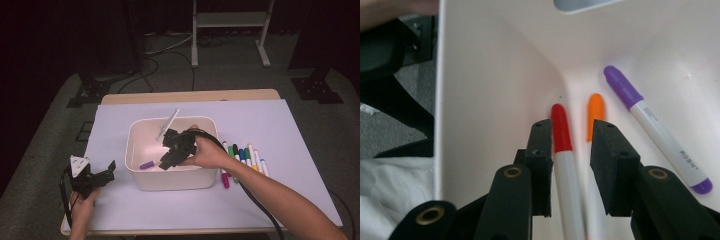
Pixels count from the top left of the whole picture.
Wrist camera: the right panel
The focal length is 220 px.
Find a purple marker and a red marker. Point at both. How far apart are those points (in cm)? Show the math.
Purple marker: at (654, 133), depth ≈ 18.7 cm
Red marker: at (562, 136), depth ≈ 19.7 cm
Gap across the image ≈ 7.9 cm
Depth gap = 19.7 − 18.7 = 1.0 cm
Straight-line distance = √(gap across the image² + depth gap²) = √(7.9² + 1.0²) = 8.0 cm
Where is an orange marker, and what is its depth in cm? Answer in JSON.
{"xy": [595, 108], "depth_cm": 20.4}
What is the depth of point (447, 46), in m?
0.087
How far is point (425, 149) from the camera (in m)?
0.445
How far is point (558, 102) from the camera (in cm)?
21.5
